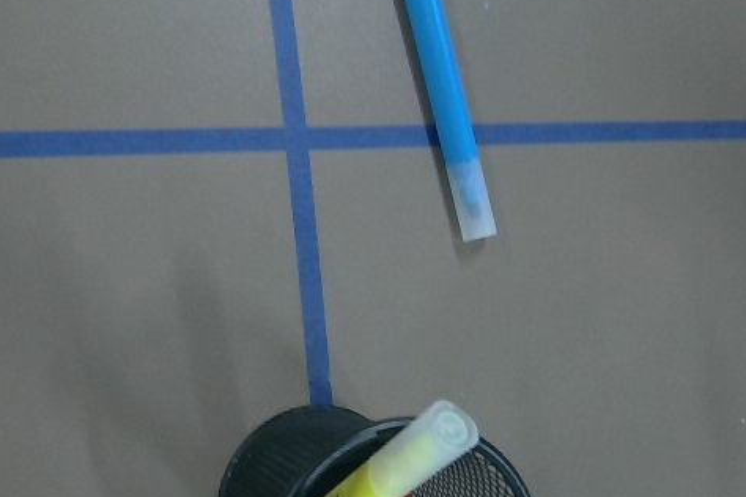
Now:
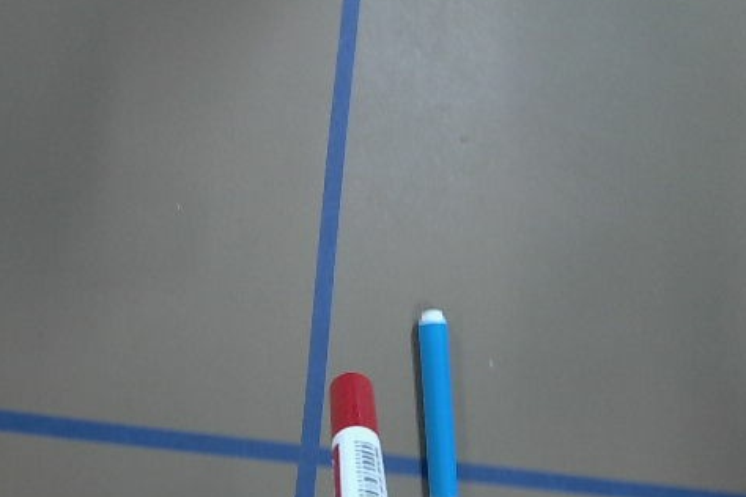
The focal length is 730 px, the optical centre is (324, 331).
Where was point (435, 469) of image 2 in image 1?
[447, 130]
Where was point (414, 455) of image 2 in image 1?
[418, 122]
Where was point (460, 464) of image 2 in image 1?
[474, 123]
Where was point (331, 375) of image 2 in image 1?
[302, 39]
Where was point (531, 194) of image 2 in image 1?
out of view
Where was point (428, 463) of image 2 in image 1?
[438, 126]
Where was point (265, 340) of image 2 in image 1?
[211, 2]
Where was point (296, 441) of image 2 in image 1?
[278, 123]
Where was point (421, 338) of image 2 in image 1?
out of view
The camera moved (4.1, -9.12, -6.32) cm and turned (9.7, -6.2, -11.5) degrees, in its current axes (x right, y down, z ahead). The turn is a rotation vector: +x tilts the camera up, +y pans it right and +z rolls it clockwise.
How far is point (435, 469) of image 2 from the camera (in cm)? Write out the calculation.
In image 1: (447, 130)
Lens distortion: small
Without the rotation = (447, 130) rotated by (-9.7, 6.2, 11.5) degrees = (551, 290)
Shift in y = 290 - 469 = -179 px
Pixels from centre = 290 - 331 = -41 px
Depth = (focal length * move down - pixels from centre * move ahead) / shift = (730 * (-9.12) - (-41) * (-6.32)) / (-179) = (-6657.6 - 259.12) / (-179) = -6916.72 / (-179) = 38.6 cm
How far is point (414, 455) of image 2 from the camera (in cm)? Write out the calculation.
In image 1: (418, 122)
Lens distortion: small
Without the rotation = (418, 122) rotated by (-9.7, 6.2, 11.5) degrees = (523, 277)
Shift in y = 277 - 455 = -178 px
Pixels from centre = 277 - 331 = -54 px
Depth = (focal length * move down - pixels from centre * move ahead) / shift = (730 * (-9.12) - (-54) * (-6.32)) / (-178) = (-6657.6 - 341.28) / (-178) = -6998.88 / (-178) = 39.3 cm
